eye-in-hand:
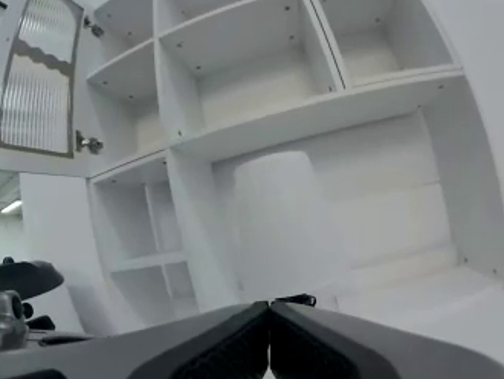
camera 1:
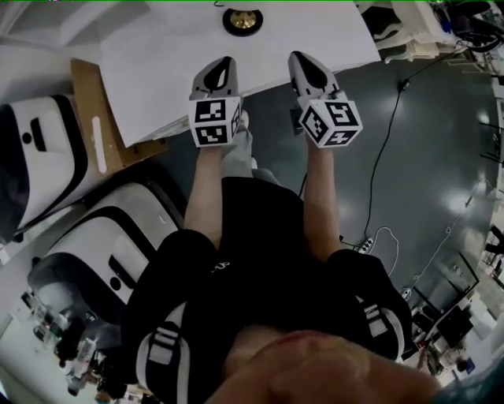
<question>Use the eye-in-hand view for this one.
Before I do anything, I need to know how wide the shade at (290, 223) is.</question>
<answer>13.1 centimetres</answer>
